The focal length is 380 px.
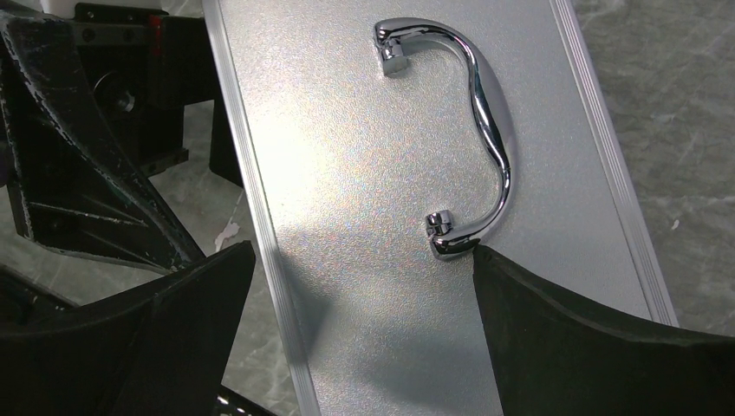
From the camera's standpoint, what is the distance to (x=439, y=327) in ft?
0.508

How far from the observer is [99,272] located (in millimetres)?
354

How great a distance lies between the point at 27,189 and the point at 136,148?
0.193 feet

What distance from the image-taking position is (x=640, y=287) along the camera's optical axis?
145 millimetres

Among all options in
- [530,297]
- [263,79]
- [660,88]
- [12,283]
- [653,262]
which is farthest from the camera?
[12,283]

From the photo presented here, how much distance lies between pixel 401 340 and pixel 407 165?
0.242ft

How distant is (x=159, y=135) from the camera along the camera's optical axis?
0.238 metres

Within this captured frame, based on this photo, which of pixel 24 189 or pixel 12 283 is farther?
pixel 12 283

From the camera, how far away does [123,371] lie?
74 millimetres

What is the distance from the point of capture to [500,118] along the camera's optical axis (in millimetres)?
152

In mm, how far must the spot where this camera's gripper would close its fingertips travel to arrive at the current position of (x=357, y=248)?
13

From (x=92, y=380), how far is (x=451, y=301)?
4.75 inches

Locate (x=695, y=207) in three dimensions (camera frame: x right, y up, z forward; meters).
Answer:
(0.248, -0.001, 0.287)

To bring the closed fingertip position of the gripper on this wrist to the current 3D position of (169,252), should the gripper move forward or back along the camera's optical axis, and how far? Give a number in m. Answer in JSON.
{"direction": "forward", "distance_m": 0.024}

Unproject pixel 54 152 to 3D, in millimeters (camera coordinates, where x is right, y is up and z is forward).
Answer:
(-139, 23, 161)

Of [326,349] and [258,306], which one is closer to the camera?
[326,349]

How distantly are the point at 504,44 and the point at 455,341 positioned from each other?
12.4cm

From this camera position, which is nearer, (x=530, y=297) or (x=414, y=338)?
(x=530, y=297)

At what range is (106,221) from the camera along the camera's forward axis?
174mm

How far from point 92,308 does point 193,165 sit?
0.288 meters

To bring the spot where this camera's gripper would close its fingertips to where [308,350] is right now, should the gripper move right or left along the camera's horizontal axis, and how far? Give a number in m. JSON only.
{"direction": "left", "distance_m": 0.023}

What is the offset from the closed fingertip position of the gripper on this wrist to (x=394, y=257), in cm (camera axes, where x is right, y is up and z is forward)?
(1.4, -0.3, 1.1)

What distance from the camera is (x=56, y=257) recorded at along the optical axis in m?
0.361

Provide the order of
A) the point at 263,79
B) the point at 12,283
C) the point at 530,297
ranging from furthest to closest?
the point at 12,283 → the point at 263,79 → the point at 530,297

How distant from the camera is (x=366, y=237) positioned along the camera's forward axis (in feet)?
0.532

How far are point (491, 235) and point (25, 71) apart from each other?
183 millimetres

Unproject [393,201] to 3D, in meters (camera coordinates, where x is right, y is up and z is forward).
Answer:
(0.008, 0.002, 0.160)
